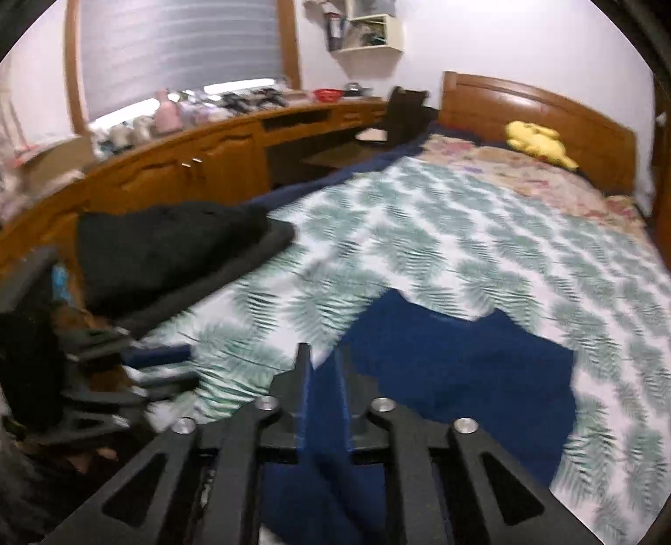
Q1. Point (368, 146) nearer to the lens than the wooden desk at (198, 158)? (yes/no)
A1. No.

Q2. Work out how far point (435, 350) is from the camera's viewpoint. Measure in m. Tell me briefly.
A2. Point (435, 350) sits about 0.306 m away.

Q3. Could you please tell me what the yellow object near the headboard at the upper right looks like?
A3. It looks like a yellow stuffed toy lying on the bed.

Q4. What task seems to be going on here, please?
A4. A gripper seems to be handling a dark blue piece of cloth, perhaps to fold it.

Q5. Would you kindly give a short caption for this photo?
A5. Gripper over dark blue fabric in a bedroom

